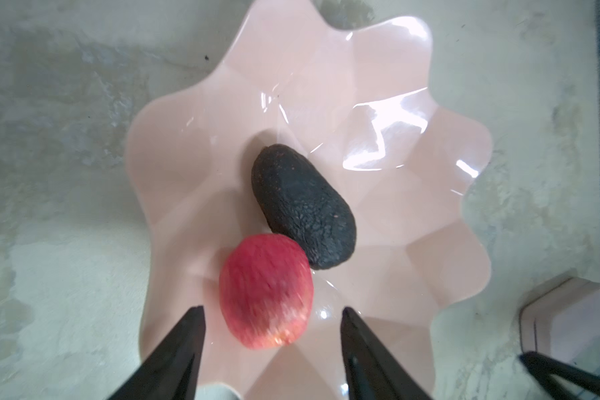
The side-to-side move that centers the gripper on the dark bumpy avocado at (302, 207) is 2.1 cm right.
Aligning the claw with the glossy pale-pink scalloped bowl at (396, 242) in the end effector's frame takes 11.8 cm right and 4.3 cm down.
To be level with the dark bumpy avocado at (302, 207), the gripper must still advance 5.7 cm.
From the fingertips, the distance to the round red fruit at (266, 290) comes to 1.5 cm.
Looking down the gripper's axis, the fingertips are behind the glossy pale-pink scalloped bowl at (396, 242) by 10.3 cm.
